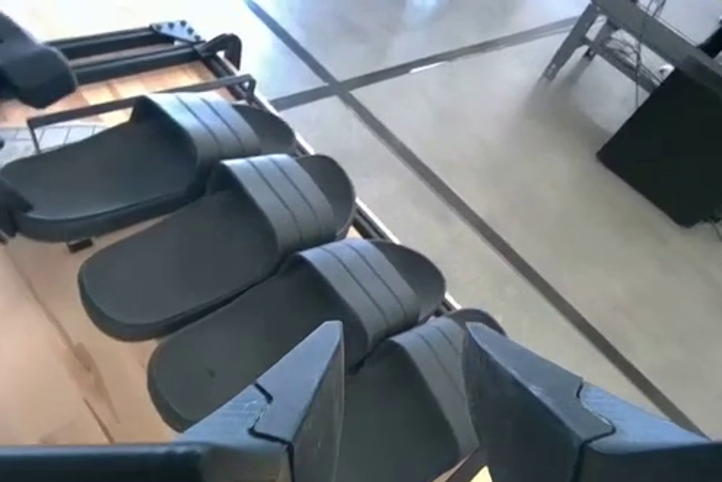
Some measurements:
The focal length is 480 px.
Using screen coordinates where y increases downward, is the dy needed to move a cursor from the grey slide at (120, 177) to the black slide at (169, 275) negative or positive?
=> positive
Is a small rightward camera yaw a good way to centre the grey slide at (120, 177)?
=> no
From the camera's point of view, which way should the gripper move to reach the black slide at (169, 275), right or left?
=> left
